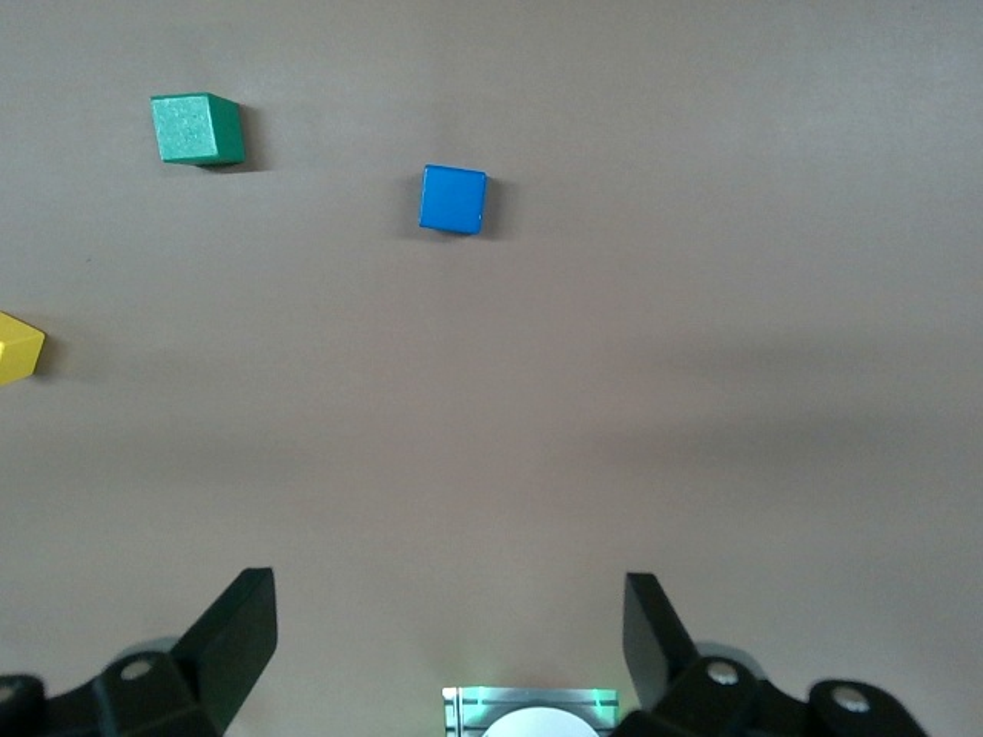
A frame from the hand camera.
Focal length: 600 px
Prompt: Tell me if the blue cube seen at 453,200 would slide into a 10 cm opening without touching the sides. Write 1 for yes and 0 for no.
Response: 1

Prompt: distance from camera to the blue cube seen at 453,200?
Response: 482 mm.

